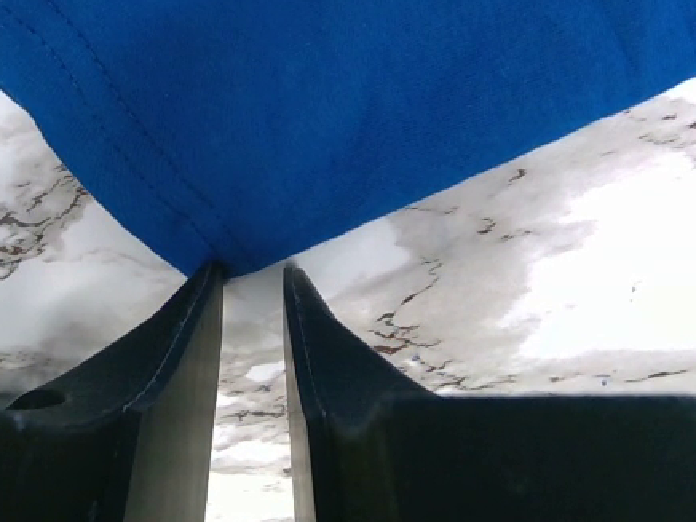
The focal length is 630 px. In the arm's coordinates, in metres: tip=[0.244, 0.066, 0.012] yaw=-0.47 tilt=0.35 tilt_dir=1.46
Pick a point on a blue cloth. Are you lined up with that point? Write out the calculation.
Blue cloth: pixel (273, 27)
Spot straight below the gripper: (251, 275)
Error right in the picture ≈ 0.007 m
Error up in the picture ≈ 0.062 m
Picture right, in the arm's axes = (cos(yaw), sin(yaw)) = (cos(-0.47), sin(-0.47)) = (0.892, -0.453)
Picture up, in the arm's axes = (-sin(yaw), cos(yaw)) = (0.453, 0.892)
Move = error right · picture right + error up · picture up = 0.007 · (0.892, -0.453) + 0.062 · (0.453, 0.892) = (0.034, 0.052) m
Target = tip + move = (0.244, 0.066) + (0.034, 0.052) = (0.278, 0.118) m
Distance to move = √(0.034² + 0.052²) = 0.062 m
Lined up (within 0.02 m)? 0.062 ≥ 0.02, so no
